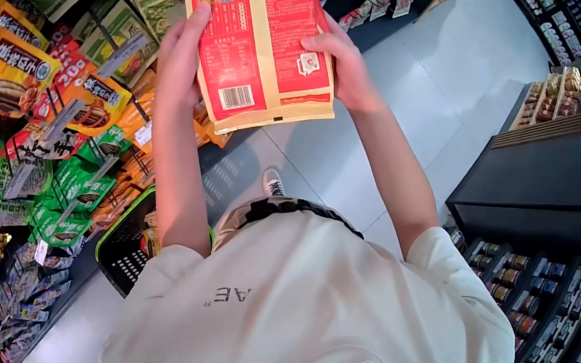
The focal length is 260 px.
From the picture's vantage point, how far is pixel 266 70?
245mm

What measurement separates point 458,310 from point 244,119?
0.308 meters

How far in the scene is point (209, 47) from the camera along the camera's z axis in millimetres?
229

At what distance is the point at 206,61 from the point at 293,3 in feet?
0.360

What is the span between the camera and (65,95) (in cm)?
37.2

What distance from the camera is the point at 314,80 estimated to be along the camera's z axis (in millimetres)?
258

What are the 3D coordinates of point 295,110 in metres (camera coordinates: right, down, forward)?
(0.006, -0.080, 0.286)

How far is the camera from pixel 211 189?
133.2cm

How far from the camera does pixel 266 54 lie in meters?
0.236

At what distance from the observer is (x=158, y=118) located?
0.250m

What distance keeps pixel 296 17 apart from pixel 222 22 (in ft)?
0.248

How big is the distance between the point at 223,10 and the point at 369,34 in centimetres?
145.4

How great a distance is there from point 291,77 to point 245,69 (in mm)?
49

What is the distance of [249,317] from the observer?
0.599ft

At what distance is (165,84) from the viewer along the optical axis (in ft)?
0.757

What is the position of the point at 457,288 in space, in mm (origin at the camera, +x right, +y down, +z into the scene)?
(179, 111, 213)

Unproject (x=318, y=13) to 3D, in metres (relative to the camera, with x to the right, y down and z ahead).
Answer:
(0.034, -0.186, 0.240)

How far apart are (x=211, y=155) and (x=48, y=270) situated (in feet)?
3.976
